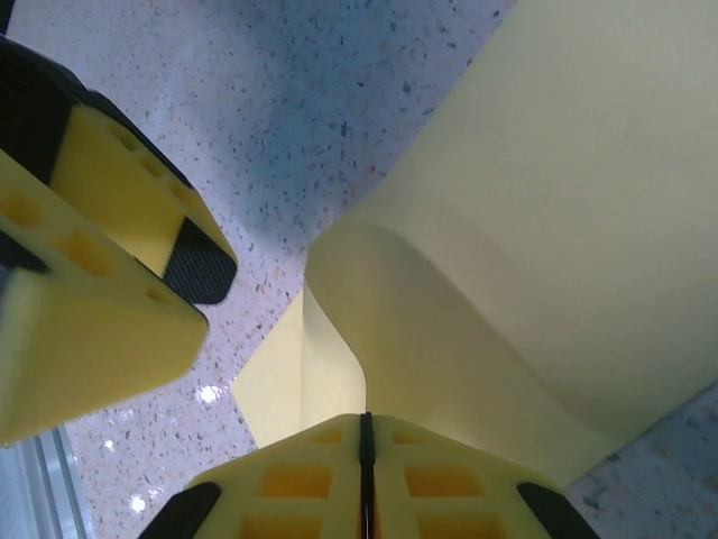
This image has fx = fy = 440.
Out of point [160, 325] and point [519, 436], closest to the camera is point [160, 325].
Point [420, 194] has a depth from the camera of 132 mm.
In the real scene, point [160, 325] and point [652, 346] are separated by 101 mm, point to point.
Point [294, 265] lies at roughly 162 mm from the camera.
